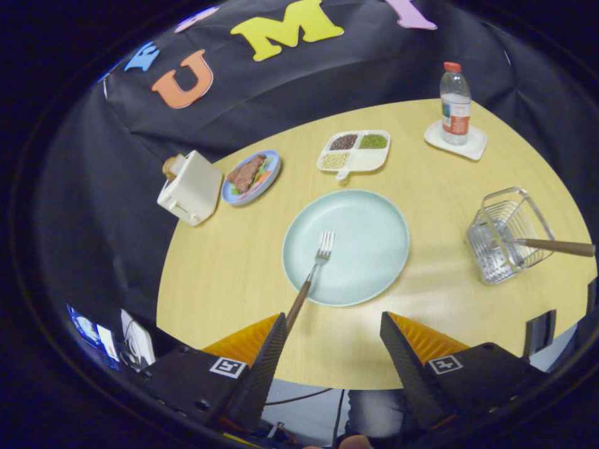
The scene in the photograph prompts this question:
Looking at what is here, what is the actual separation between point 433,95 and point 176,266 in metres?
1.162

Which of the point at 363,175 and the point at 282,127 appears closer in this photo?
the point at 363,175

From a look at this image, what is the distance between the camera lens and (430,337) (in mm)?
80

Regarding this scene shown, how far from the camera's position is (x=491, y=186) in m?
0.222

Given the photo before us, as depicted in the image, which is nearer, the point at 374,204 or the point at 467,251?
the point at 467,251

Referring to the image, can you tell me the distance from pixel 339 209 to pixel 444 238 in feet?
0.603

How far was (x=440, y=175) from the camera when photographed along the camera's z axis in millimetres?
288

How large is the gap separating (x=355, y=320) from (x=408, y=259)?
123mm

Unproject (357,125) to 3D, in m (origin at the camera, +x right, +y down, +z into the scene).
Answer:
(0.152, -0.328, 0.493)

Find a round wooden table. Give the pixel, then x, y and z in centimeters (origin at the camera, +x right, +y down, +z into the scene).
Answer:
(232,274), at (-14.3, 11.6, 39.0)

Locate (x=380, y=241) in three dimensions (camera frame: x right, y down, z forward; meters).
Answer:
(0.118, 0.029, 0.278)

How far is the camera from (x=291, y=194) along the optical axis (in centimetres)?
44.3

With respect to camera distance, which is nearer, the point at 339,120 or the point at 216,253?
the point at 216,253

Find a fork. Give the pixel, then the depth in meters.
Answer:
(312, 274), 0.280 meters

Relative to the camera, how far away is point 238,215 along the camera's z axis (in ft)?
1.615

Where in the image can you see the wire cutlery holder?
(504, 234)

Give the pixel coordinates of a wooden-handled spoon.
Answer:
(556, 247)

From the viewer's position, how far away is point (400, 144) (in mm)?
376

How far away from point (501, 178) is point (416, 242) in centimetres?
23.6

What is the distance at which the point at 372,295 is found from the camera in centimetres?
22.5

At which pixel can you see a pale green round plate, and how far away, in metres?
(363, 249), 0.286 metres

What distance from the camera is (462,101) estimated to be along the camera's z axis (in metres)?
0.199
